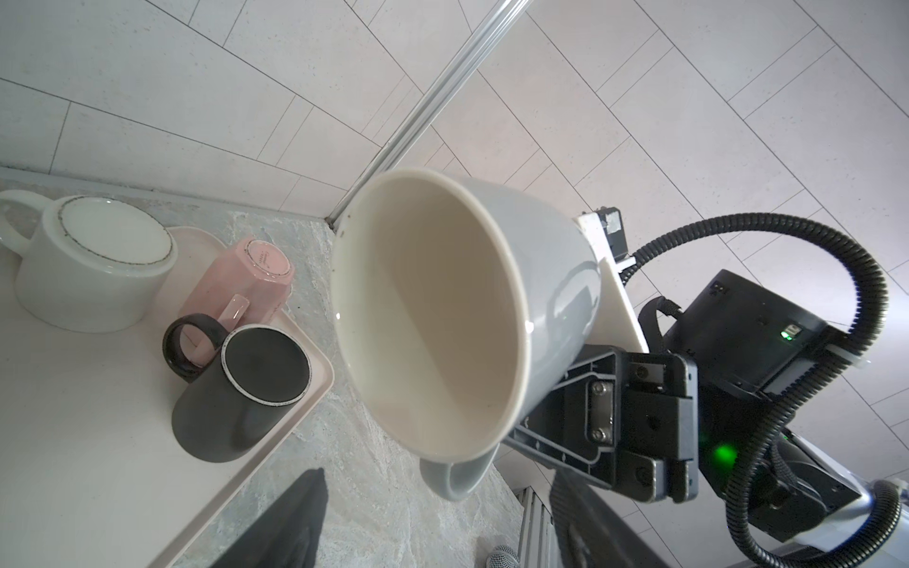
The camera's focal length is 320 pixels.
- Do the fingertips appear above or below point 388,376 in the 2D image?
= below
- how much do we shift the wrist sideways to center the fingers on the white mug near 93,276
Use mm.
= 264 left
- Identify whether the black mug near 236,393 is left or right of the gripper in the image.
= left
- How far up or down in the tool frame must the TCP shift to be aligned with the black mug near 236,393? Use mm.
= 84 down
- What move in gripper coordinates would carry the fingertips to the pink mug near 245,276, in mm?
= 188 left, then 33 down, then 219 forward
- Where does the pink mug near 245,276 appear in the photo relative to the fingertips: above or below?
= above
